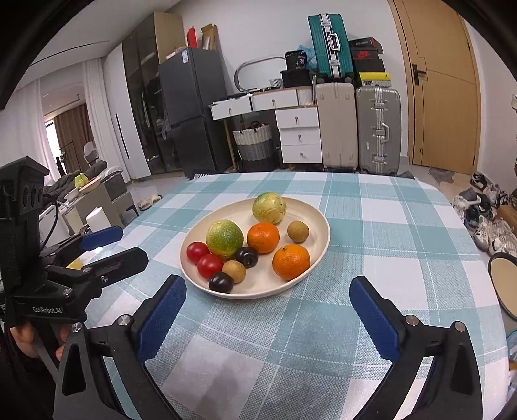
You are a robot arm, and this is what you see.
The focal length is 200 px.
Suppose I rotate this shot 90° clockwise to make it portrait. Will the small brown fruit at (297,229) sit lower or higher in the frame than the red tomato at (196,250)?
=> lower
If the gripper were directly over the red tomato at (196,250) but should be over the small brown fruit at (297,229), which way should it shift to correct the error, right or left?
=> right
